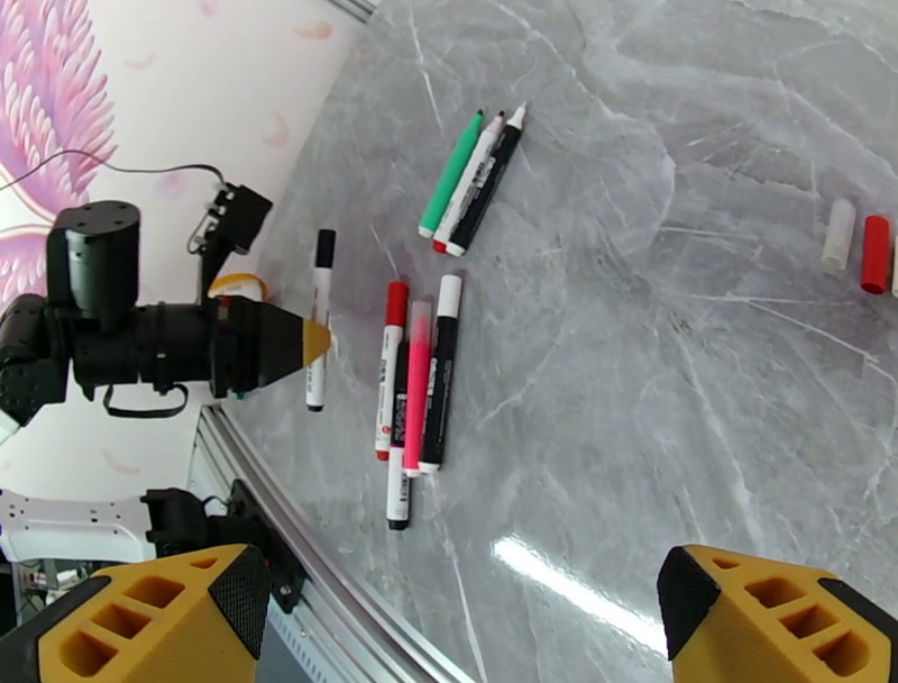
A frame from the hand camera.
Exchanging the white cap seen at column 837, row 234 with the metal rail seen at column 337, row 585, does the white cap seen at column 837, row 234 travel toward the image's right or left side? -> left
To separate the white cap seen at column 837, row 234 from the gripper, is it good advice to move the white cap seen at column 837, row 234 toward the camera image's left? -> no
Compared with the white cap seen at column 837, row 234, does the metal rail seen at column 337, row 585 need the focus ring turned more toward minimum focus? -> no
